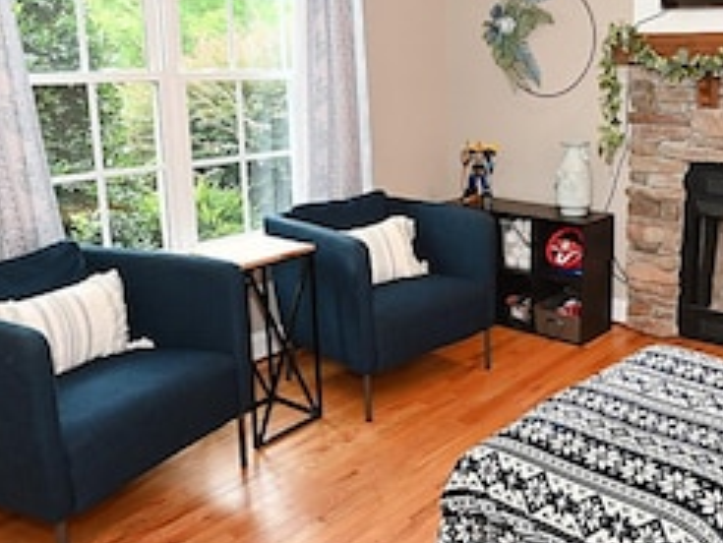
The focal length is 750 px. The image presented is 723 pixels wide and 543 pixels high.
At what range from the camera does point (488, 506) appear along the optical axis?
1887 mm

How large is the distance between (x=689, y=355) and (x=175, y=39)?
2375 mm

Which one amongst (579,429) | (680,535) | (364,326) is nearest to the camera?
(680,535)

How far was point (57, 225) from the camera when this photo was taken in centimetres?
296

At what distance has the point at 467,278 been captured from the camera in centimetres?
335

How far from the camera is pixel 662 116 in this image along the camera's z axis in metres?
3.32

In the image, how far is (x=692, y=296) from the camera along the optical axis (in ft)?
11.3

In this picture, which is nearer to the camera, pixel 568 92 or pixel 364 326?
pixel 364 326

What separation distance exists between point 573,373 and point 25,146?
2242 millimetres

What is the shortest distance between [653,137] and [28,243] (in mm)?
2558

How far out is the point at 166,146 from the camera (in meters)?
3.36

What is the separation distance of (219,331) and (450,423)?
3.05 feet

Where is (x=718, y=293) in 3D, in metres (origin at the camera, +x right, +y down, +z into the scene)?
(1.79, 0.12, 3.47)

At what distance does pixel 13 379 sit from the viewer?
2.21 meters

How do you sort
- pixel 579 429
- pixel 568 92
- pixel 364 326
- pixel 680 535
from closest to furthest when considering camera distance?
pixel 680 535 < pixel 579 429 < pixel 364 326 < pixel 568 92

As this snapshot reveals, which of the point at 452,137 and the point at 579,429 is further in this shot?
the point at 452,137

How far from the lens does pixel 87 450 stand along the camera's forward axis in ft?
7.55

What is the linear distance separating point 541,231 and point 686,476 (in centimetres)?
214

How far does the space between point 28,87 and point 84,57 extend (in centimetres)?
36

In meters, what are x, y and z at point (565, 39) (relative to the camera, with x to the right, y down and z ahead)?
(1.06, -1.20, 3.65)

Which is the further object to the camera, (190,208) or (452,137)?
(452,137)

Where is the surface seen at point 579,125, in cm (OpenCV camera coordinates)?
(115, -76, 372)

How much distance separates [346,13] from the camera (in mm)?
3563
